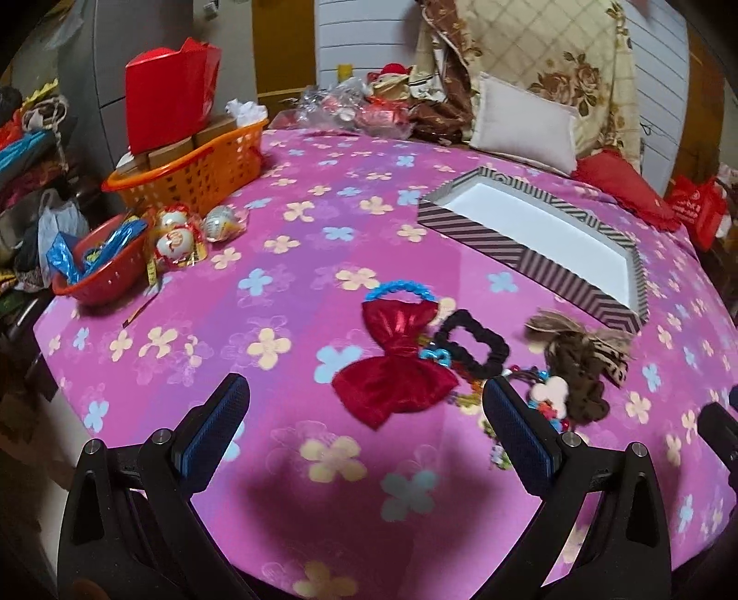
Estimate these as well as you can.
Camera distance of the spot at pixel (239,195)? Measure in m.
~0.459 m.
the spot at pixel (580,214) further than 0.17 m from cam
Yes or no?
Yes.
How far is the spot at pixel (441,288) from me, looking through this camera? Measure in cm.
~28.3 cm.
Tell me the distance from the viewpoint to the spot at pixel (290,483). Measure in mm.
~156 mm.
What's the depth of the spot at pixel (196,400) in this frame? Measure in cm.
~19.3 cm.
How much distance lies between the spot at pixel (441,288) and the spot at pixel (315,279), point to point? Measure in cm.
~13.1 cm.
